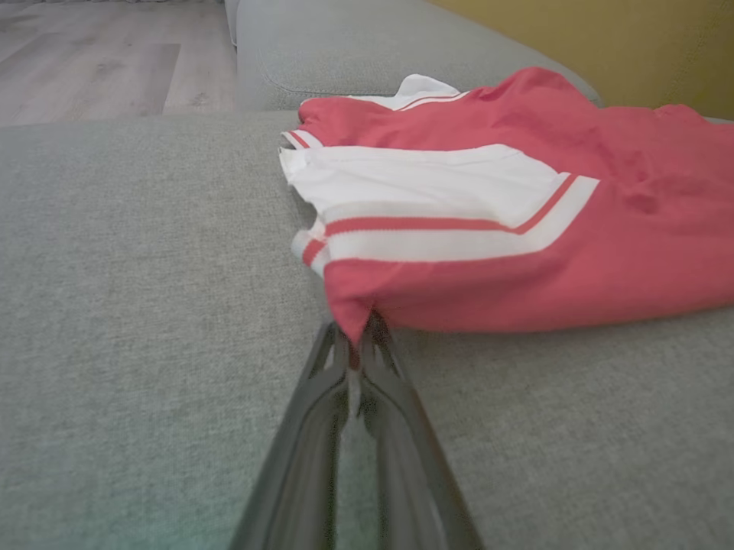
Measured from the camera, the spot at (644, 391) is 12.3 cm away.
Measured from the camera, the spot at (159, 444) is 9.3 cm away.
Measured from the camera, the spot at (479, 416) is 11.0 cm away.
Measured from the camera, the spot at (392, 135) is 23.4 cm away.
